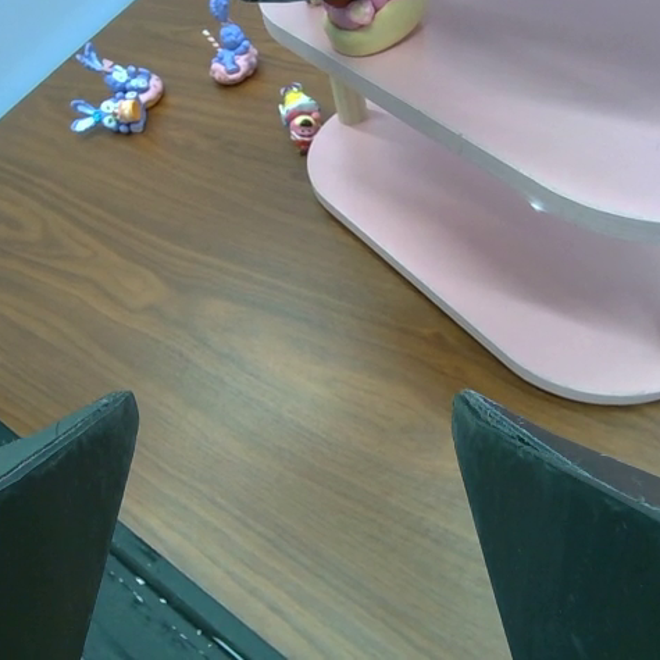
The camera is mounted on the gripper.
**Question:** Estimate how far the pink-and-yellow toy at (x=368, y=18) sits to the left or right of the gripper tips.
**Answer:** right: 4.2 centimetres

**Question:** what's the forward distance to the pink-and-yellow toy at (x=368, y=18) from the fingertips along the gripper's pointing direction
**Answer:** approx. 24.9 centimetres

